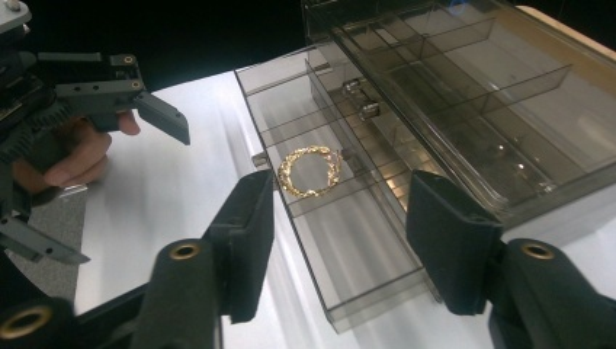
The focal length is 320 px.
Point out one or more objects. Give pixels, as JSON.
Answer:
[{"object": "pulled-out drawer", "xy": [363, 290]}, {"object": "gold bracelet", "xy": [310, 170]}]

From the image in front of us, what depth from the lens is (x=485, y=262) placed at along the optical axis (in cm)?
7.2

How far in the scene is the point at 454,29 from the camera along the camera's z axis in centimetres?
24.9

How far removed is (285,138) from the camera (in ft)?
1.031

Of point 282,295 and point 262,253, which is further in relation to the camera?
point 282,295

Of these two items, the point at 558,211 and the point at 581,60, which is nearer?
the point at 558,211

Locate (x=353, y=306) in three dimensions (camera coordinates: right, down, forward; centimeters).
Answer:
(2.3, 6.7, 15.9)

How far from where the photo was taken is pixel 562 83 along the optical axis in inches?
8.41

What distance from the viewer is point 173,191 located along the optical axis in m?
0.288

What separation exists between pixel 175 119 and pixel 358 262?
0.163m

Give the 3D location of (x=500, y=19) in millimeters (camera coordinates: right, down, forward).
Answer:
(152, -122, 247)

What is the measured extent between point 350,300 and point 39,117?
212mm

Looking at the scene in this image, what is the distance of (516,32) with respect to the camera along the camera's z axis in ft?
0.776

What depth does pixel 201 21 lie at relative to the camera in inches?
16.27

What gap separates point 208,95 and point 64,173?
0.571 feet

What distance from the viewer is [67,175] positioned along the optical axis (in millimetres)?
237

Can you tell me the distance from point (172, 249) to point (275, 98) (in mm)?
305

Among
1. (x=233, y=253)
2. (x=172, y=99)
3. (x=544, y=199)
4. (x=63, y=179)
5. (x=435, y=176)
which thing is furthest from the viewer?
(x=172, y=99)
